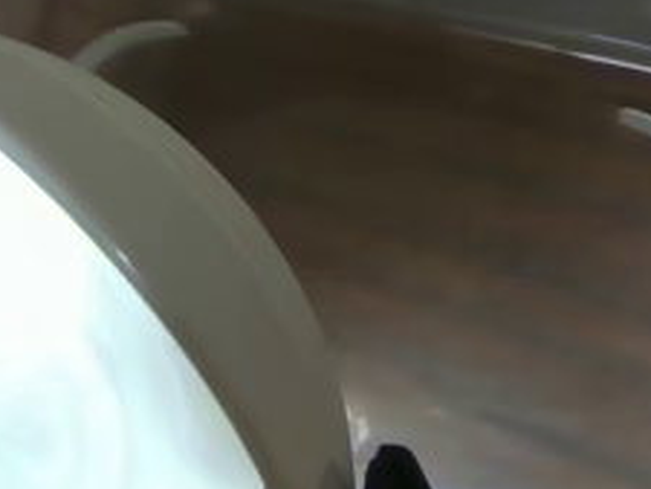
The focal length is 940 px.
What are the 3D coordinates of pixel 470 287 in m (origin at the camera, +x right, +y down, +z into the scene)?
(0.029, 0.009, 0.190)

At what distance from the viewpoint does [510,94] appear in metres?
0.184

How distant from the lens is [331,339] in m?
0.197

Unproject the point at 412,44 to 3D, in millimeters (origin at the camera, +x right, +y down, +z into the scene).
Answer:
(18, -40, 187)

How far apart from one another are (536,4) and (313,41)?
0.045 meters

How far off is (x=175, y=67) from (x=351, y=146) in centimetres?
4.2

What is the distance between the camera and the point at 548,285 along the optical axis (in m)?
0.187

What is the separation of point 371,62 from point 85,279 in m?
0.094

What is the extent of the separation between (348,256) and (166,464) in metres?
0.083

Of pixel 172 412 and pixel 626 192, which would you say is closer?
pixel 172 412

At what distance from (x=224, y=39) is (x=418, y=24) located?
0.041m

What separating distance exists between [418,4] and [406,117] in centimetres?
2.3

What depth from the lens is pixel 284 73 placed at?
194 mm

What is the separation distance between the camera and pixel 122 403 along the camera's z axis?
11.8 centimetres

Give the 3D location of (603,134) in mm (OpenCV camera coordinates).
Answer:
(54, -22, 181)

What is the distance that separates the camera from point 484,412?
192mm

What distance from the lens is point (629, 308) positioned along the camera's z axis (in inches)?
7.24

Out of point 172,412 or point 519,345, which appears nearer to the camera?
point 172,412

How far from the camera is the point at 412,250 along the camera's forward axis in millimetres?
192

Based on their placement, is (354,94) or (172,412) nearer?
(172,412)

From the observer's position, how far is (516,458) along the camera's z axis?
7.55 inches
